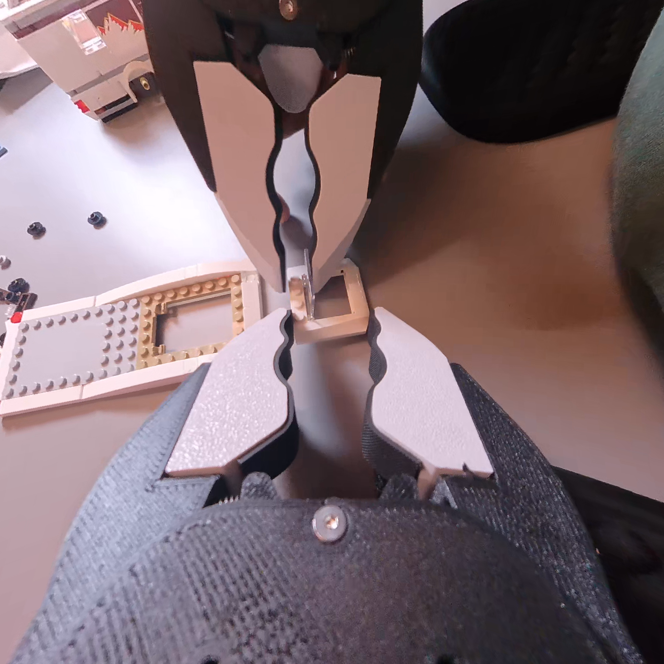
(1) Say the depth of pixel [122, 107]. Use cm. No need to be exact. Reply in plain English.
Solution: Maybe 24 cm.
(2) Say the depth of pixel [67, 215]. Use cm. No need to be exact. Reply in plain English.
Solution: Maybe 21 cm.
(3) Say the depth of pixel [633, 392]. Use cm. No need to be exact. Reply in plain English.
Solution: Maybe 12 cm.
